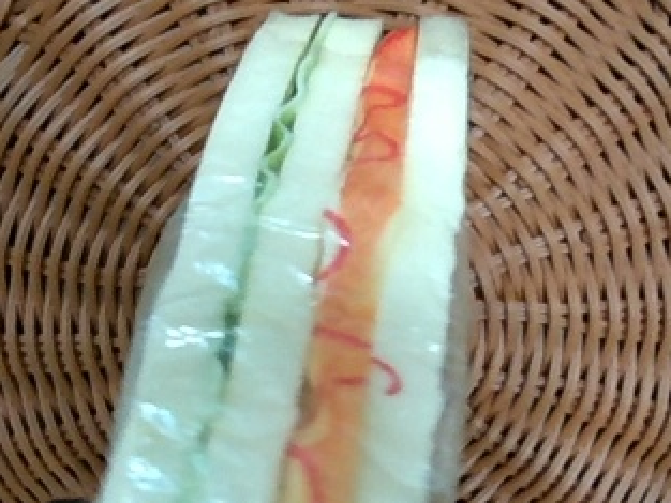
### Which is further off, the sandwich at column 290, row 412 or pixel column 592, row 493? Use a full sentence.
Ranking the sandwich at column 290, row 412 and pixel column 592, row 493 by depth, the farther comes out as pixel column 592, row 493.

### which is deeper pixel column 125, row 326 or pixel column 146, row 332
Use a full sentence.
Comparing pixel column 146, row 332 and pixel column 125, row 326, the more distant object is pixel column 125, row 326.

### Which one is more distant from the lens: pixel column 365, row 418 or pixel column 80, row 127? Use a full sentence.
Out of pixel column 365, row 418 and pixel column 80, row 127, the one further from the camera is pixel column 80, row 127.

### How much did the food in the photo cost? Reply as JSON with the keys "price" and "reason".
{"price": null, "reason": "The photo doesn't show what it cost, so I can't tell."}

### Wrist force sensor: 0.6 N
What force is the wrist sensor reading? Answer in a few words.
0.6 N

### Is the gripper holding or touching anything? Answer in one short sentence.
I can't tell, because hardly any of the gripper can be seen in the photo.

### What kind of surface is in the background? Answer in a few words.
Brown woven wicker

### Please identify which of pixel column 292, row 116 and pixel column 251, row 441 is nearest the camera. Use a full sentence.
Pixel column 292, row 116 and pixel column 251, row 441 differ in depth, and the closer of them is pixel column 251, row 441.

